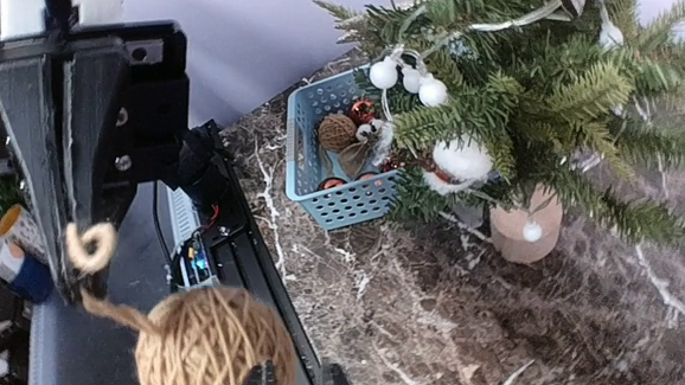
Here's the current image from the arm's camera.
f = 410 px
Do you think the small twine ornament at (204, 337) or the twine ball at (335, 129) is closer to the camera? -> the small twine ornament
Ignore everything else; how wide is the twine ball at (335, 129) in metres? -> 0.052 m
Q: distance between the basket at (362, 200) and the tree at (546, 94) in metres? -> 0.297 m
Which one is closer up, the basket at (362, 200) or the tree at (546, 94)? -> the tree
